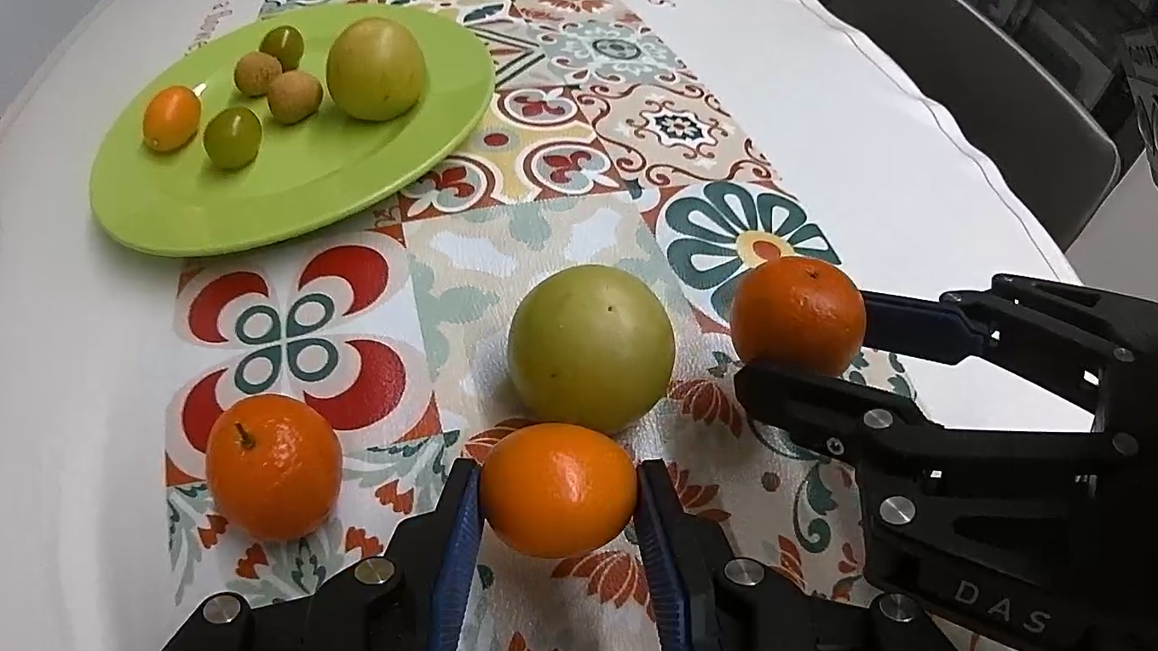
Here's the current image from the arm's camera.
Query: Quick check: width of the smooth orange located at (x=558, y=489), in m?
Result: roughly 0.034m
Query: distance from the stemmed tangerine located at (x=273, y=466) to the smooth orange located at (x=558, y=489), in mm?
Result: roughly 71mm
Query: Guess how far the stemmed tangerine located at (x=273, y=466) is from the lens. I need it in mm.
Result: roughly 113mm
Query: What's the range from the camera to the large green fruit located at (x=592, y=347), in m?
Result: roughly 0.134m
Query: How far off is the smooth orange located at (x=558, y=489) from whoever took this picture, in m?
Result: roughly 0.104m
